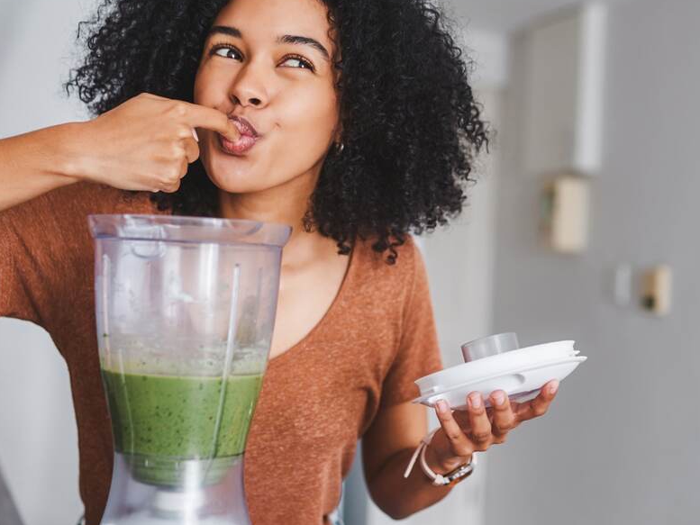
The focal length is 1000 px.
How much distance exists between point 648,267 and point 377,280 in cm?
225

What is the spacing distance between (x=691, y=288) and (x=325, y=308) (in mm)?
2149

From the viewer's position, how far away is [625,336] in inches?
135

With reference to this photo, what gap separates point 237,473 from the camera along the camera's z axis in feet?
2.54

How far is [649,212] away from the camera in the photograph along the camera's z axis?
11.0 feet

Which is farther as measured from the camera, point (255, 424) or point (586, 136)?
point (586, 136)

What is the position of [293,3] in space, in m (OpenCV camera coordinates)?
(-0.07, -0.30, 1.17)

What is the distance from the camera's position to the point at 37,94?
2.37m

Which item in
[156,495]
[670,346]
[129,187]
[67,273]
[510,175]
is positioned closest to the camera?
[156,495]

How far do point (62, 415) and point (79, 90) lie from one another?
130 centimetres

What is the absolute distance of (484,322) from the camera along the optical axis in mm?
4427

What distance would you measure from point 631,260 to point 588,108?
1.95 ft

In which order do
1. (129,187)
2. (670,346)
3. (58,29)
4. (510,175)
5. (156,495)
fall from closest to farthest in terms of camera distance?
(156,495) < (129,187) < (58,29) < (670,346) < (510,175)

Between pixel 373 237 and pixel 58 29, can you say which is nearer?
pixel 373 237

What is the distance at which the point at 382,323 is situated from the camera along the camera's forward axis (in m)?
1.30

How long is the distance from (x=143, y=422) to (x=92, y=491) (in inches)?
21.7

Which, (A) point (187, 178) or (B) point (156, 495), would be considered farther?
(A) point (187, 178)

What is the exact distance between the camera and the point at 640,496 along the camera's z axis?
10.8 feet

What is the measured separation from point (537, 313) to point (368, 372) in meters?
2.80

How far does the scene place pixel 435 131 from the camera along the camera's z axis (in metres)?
1.31

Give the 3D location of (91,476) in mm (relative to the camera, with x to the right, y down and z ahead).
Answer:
(-319, 265, 1241)

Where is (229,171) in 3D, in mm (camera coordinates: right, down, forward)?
(-129, -97, 1072)

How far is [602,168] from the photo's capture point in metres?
3.62
